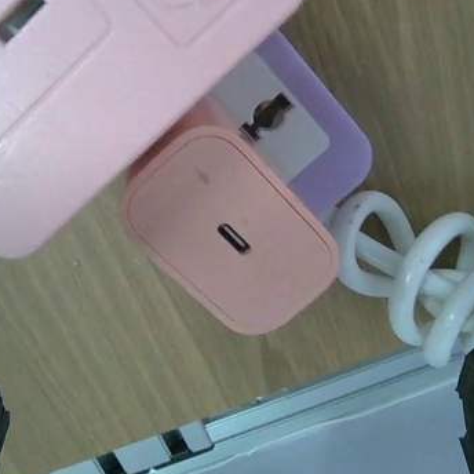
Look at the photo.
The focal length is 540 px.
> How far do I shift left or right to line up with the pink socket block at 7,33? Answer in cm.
2.9cm left
